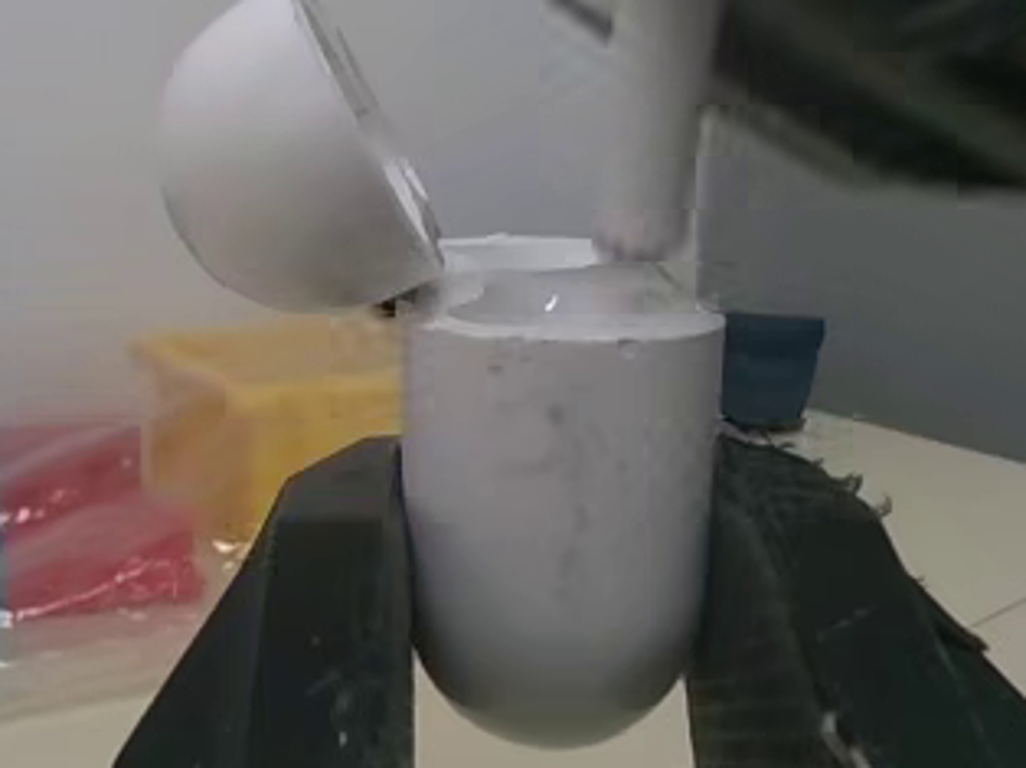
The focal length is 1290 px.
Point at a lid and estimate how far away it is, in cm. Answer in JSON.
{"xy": [298, 210], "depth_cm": 7.7}
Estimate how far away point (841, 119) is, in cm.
6.8
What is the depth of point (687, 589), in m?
0.082
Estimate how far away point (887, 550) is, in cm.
7.4
